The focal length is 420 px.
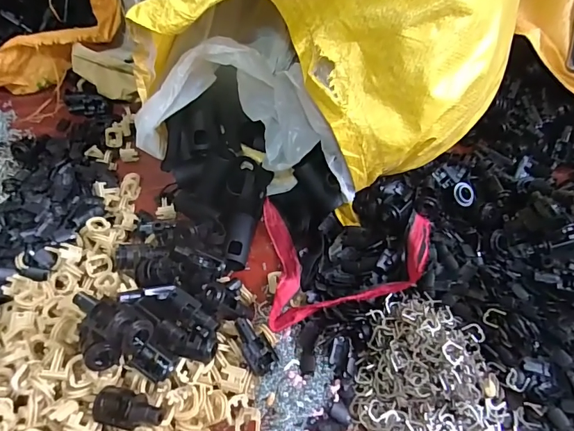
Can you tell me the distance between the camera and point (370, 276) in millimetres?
437

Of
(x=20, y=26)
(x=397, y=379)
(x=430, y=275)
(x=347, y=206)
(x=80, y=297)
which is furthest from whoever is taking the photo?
(x=20, y=26)

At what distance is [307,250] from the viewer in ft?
1.571

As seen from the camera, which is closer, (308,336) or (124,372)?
(124,372)

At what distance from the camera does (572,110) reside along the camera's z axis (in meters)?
0.572

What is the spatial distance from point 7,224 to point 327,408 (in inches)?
14.91

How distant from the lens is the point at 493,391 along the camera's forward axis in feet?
1.249

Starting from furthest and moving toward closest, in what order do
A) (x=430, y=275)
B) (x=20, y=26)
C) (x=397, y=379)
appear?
1. (x=20, y=26)
2. (x=430, y=275)
3. (x=397, y=379)

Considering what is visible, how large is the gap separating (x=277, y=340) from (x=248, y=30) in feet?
1.095

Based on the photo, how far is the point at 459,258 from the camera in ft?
1.457

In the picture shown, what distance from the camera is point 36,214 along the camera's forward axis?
0.455m

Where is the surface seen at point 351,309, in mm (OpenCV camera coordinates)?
(66, 96, 424)

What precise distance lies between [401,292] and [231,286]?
174 mm

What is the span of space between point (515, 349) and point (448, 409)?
8.9 centimetres

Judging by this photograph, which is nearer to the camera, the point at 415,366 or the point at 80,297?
the point at 80,297

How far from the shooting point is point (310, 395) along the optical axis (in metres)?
0.378

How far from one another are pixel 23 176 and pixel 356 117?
405 mm

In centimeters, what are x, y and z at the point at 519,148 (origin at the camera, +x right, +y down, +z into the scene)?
(30.8, -8.9, 55.2)

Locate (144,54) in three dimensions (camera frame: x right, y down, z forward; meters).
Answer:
(-0.123, -0.140, 0.362)

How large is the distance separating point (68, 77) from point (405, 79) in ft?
1.687

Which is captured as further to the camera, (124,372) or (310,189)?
(310,189)

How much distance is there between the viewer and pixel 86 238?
45.8 centimetres

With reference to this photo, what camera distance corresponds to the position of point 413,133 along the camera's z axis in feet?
1.240
